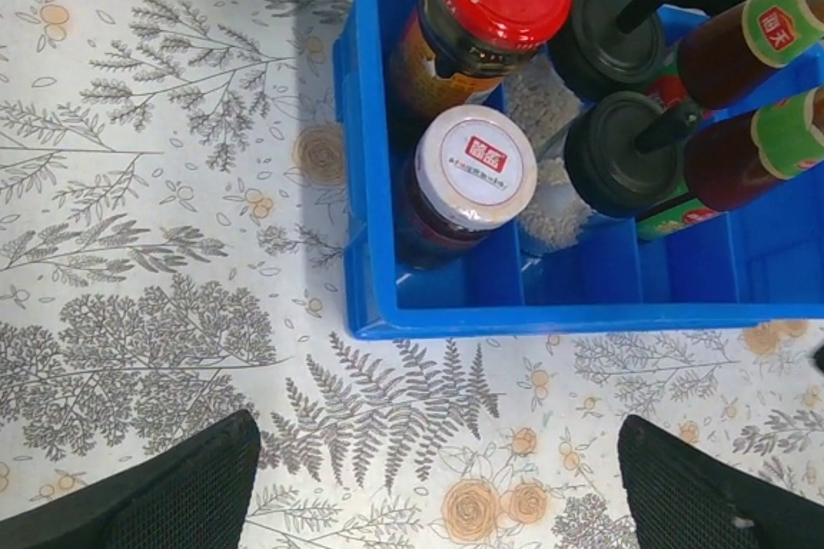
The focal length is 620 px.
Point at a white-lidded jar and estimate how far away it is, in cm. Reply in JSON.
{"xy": [465, 182], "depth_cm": 29.5}
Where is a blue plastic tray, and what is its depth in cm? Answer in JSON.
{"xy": [760, 266], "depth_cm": 48.4}
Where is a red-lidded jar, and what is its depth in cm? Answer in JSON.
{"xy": [474, 35], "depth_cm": 27.0}
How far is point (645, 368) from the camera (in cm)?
45.1
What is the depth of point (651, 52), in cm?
33.1
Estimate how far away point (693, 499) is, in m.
0.10
